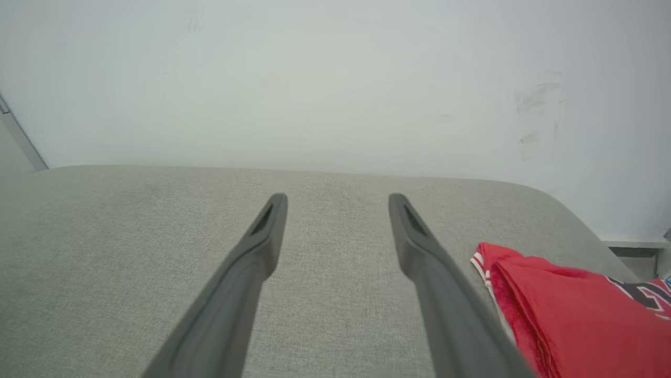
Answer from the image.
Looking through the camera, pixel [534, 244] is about 32.3 cm away.
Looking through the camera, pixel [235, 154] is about 68.5 cm away.
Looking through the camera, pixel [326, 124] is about 61.6 cm away.
